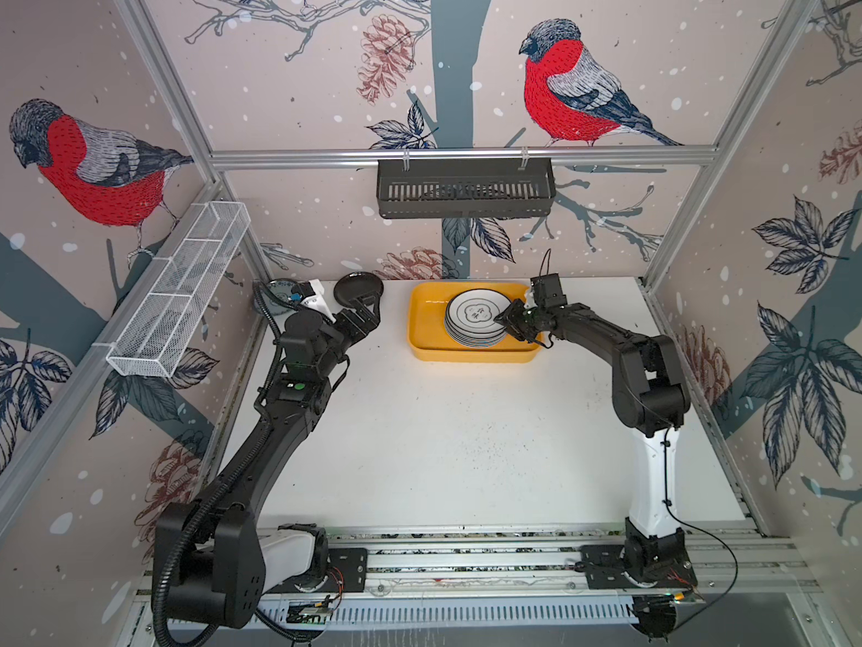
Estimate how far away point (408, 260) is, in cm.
121.0
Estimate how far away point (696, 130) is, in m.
0.92
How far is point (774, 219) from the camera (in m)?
0.78
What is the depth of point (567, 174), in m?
1.01
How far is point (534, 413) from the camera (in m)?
0.95
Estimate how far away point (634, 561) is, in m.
0.66
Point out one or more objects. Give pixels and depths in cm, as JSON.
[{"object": "horizontal aluminium rail", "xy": [379, 153], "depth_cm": 95.6}, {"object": "black hanging basket", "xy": [437, 188], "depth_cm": 107.6}]
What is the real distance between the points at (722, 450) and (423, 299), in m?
0.83
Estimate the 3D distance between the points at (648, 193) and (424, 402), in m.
0.79
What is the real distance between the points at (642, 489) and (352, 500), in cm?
55.1
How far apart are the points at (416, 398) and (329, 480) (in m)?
0.27
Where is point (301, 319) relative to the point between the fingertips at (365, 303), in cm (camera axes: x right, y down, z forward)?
-6.4, 3.2, -18.8
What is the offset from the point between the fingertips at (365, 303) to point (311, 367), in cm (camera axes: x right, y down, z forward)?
-4.7, 10.4, -19.3
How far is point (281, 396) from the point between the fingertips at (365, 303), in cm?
27.0
